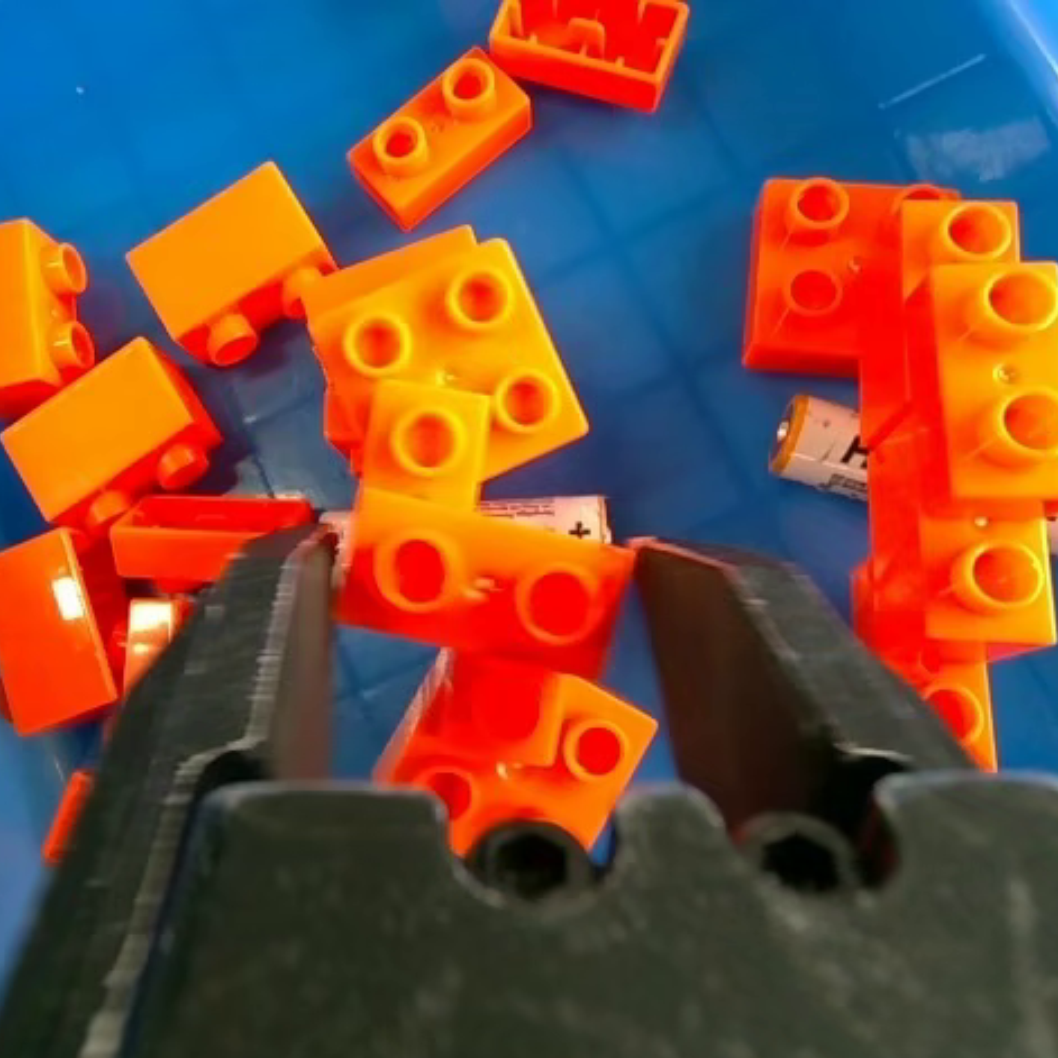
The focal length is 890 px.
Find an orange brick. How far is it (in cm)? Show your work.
Pixel: (468, 117)
Edge pixels: (374, 195), (511, 79)
Size in the image = sqrt((511 - 374)^2 + (195 - 79)^2) = 180 px
Actual size ≈ 3.0 cm
Depth = focal length * actual size / size in the image = 890 * 3.0 / 180 = 14.8 cm
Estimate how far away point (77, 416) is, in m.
0.144
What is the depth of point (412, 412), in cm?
11.1
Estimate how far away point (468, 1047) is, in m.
0.047
